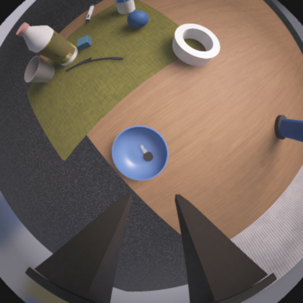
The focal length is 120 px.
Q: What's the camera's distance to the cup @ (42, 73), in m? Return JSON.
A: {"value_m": 0.193}
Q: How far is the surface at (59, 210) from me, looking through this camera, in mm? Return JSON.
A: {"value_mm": 1251}
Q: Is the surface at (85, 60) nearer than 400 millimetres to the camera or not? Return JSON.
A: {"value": true}
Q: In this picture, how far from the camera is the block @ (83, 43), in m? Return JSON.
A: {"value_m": 0.200}
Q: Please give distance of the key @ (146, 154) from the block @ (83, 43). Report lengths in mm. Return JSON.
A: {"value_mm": 356}
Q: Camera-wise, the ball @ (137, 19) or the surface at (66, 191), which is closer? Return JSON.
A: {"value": "ball @ (137, 19)"}
